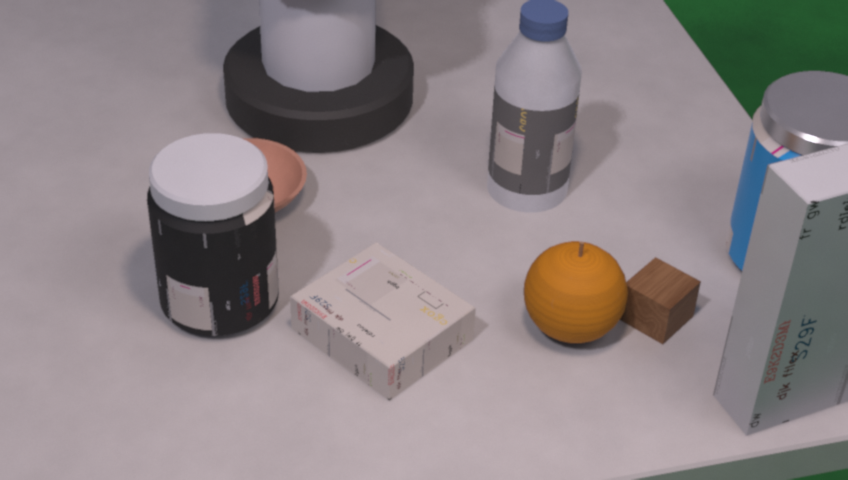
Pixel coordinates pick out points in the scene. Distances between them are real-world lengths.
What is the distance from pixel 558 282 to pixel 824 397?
0.165 m

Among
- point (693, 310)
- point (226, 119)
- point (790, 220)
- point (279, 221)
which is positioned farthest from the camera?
point (226, 119)

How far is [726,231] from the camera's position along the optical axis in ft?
3.017

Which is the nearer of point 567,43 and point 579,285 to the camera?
point 579,285

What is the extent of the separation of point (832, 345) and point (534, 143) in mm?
236

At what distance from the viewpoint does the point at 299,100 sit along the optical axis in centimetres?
96.0

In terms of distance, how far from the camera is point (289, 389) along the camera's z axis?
0.797 meters

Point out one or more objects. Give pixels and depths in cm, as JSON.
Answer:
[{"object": "block", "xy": [660, 300], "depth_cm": 82.2}, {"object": "jar", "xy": [213, 234], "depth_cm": 77.1}]

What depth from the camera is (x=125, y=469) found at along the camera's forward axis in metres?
0.748

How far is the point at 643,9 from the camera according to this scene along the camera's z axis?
3.732 feet

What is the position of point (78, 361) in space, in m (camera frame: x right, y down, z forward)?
(-0.202, 0.071, 0.809)

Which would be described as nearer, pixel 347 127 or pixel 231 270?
pixel 231 270

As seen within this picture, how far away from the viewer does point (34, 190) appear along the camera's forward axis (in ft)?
3.054

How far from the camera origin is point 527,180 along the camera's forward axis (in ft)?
2.990

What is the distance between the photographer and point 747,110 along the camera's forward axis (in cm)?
220.8

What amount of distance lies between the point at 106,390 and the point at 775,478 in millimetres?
386

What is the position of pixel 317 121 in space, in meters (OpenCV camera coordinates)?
(-0.073, -0.082, 0.951)

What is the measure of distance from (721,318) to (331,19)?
32.6cm
